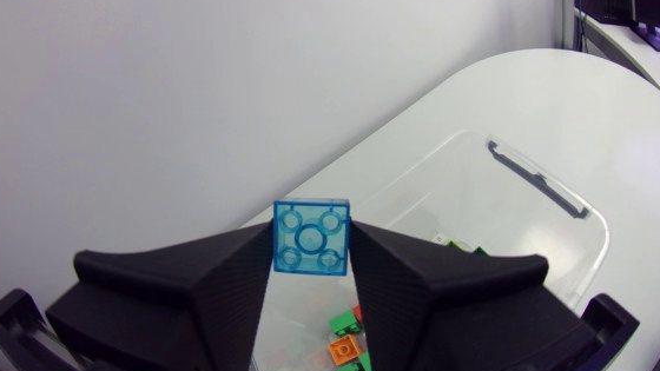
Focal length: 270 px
**Would you say the translucent blue brick @ (311, 238) or the spot at (103, 225) is farther from the camera?**
spot at (103, 225)

**Can you tell if the spot at (324, 11) is more than 30 inches away from the camera? (yes/no)**
no

**Please tell me whether the spot at (317, 116) or the spot at (521, 238) is farther from the camera.**
spot at (317, 116)

**Can you tell how far the spot at (283, 50) is from the camera? Report lengths in inches. Number only.**
14.9

